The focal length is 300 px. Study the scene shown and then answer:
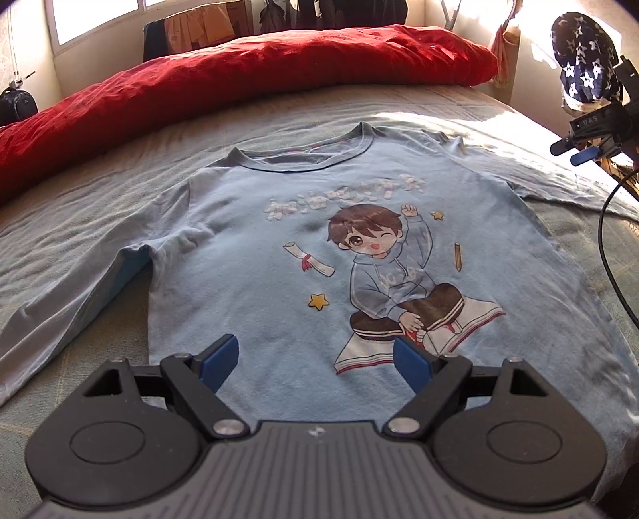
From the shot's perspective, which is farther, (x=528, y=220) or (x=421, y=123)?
(x=421, y=123)

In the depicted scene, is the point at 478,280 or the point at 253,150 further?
the point at 253,150

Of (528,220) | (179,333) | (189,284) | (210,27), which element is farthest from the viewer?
(210,27)

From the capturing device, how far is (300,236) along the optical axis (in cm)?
24.9

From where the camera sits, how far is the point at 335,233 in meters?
0.25

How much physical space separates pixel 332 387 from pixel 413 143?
328 mm

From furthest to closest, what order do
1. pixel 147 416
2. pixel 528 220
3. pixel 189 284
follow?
1. pixel 528 220
2. pixel 189 284
3. pixel 147 416

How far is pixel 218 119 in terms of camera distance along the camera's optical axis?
0.52 metres

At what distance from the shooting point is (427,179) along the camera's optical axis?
0.29 meters

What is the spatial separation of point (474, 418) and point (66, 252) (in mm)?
421

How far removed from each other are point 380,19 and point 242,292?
180.0 cm

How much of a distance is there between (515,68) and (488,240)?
1.93 m

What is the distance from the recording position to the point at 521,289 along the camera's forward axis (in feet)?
0.64

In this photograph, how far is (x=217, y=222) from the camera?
0.27 m

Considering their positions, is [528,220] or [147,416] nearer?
[147,416]

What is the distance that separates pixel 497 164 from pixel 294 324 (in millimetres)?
341

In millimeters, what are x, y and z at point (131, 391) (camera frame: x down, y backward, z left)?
(36, -71, 55)

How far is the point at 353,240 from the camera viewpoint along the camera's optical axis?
24.0 centimetres

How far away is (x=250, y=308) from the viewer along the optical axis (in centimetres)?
20.2

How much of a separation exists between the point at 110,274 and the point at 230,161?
0.746 feet

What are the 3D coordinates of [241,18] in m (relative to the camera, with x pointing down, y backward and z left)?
(-1.437, -1.210, 0.430)

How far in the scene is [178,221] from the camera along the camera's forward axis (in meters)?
0.28

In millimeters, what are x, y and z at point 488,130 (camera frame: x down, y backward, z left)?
(-257, -441, -320)
